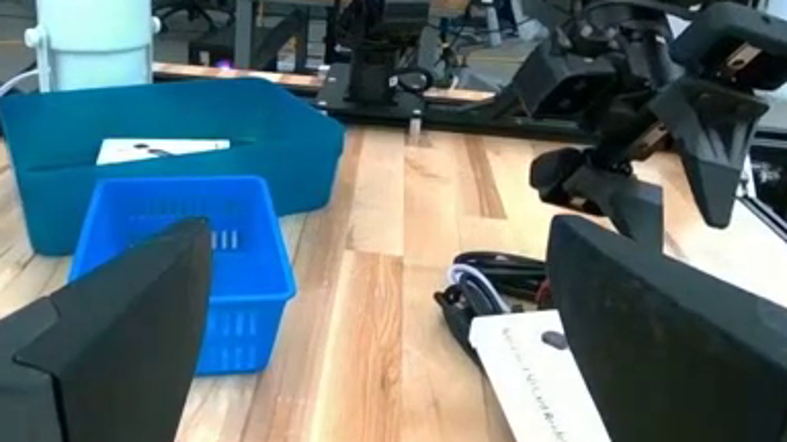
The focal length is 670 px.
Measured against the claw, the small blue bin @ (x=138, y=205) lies left.
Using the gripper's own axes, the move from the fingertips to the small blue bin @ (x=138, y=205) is 140 mm to the left, 147 mm down and 312 mm forward.
